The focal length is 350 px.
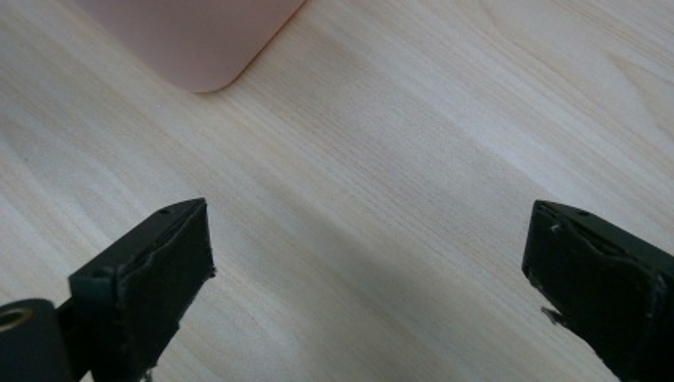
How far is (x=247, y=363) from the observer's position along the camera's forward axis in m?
0.14

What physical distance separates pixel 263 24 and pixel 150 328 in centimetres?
13.7

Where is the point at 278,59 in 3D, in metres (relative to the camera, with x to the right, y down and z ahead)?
(-0.026, -0.060, 0.158)

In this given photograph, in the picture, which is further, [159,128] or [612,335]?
[159,128]

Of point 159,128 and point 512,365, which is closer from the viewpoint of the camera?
point 512,365

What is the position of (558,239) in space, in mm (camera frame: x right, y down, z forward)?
(49, 11, 76)

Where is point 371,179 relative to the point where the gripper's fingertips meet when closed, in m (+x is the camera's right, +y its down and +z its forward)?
(0.006, -0.011, 0.035)

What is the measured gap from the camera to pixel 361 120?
15.2cm

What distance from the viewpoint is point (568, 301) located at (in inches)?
2.92

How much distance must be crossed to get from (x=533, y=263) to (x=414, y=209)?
62 millimetres

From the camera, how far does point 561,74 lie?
0.500 feet

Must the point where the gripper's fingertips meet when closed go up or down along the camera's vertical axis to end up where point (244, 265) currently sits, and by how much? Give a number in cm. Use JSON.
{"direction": "down", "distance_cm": 2.4}

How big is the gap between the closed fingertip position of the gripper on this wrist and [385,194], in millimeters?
35

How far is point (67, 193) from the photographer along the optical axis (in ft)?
0.49

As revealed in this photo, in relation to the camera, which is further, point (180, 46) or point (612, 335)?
point (180, 46)

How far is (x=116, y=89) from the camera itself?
0.520 ft

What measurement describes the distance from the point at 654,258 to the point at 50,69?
0.743ft

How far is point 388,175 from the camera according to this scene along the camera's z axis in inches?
5.78

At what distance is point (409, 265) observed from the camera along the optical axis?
0.14m

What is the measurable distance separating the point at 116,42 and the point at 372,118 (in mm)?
127

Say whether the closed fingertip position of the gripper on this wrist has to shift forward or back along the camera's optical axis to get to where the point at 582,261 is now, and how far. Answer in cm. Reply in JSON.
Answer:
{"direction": "back", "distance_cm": 4.3}

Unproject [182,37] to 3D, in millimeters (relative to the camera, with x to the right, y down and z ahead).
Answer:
(-71, -71, 158)

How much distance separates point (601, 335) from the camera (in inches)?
2.60

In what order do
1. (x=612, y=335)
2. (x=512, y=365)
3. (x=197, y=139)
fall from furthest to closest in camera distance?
(x=197, y=139) > (x=512, y=365) > (x=612, y=335)

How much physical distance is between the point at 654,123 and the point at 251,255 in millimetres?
180

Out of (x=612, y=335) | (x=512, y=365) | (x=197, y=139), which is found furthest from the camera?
(x=197, y=139)

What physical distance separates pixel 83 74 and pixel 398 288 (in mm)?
173
